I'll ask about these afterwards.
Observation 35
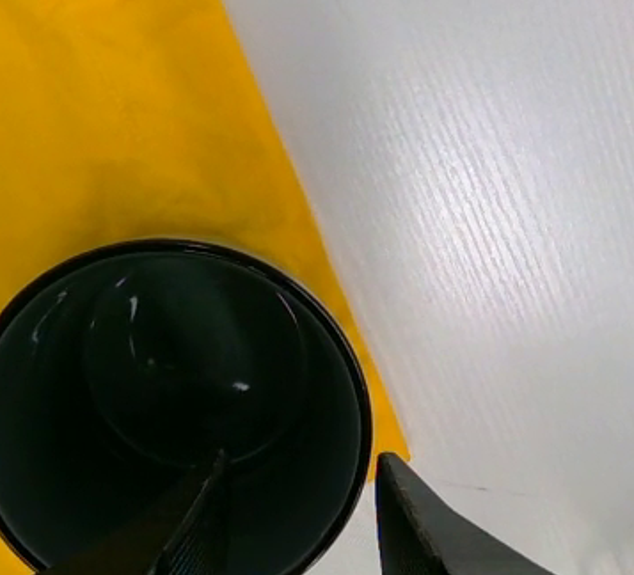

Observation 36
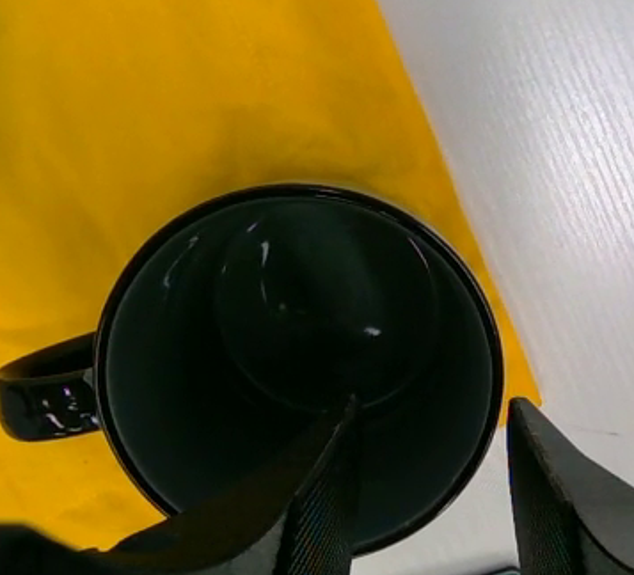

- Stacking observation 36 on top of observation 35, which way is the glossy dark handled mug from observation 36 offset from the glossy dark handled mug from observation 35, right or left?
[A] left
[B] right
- [B] right
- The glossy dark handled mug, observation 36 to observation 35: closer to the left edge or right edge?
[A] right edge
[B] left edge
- [B] left edge
